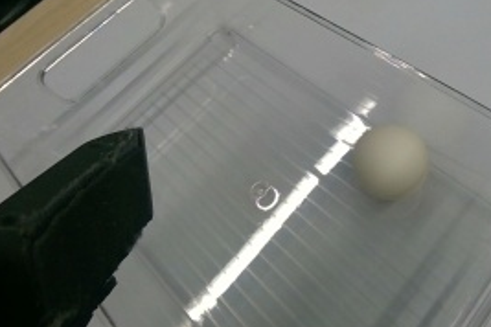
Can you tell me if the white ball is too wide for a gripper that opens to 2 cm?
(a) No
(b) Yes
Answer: b
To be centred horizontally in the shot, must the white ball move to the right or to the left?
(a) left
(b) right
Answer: a
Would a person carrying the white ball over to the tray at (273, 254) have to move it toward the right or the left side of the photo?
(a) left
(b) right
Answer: a
